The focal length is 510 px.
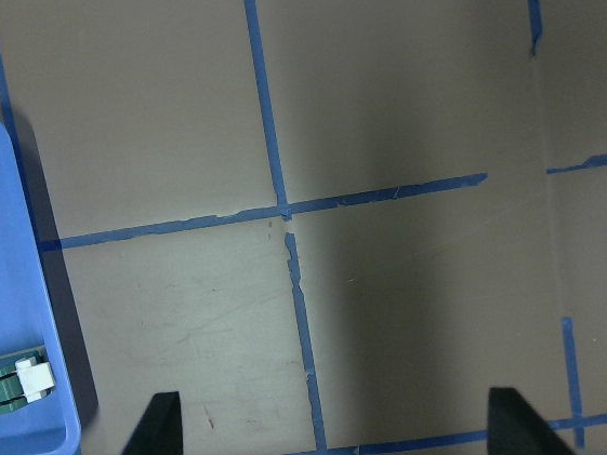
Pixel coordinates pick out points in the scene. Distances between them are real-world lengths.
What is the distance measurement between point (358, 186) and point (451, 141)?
9.1 centimetres

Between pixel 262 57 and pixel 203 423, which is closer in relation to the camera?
pixel 262 57

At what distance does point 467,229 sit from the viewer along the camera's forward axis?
46.0 cm

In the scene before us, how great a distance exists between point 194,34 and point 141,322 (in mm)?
265

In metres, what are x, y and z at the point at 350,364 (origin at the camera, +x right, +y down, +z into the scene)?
(0.043, 0.128, 0.477)

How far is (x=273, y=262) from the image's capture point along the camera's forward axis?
0.46 metres

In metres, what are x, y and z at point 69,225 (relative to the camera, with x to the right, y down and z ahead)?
(-0.213, -0.002, 0.459)

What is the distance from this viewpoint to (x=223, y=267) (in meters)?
0.46

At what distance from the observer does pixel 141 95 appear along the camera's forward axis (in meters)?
0.44

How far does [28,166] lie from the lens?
45.2cm

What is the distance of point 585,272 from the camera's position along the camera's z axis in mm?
468

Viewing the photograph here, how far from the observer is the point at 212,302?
1.534 feet

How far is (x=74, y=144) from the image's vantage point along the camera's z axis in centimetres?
44.9

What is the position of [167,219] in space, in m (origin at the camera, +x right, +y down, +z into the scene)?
(-0.124, -0.007, 0.458)

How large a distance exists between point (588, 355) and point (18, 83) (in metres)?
0.58

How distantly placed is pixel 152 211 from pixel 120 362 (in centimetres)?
14.8

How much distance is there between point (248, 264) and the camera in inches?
18.21

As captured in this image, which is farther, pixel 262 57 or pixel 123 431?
pixel 123 431

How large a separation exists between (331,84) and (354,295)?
19.0 cm

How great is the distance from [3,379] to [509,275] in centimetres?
46.1
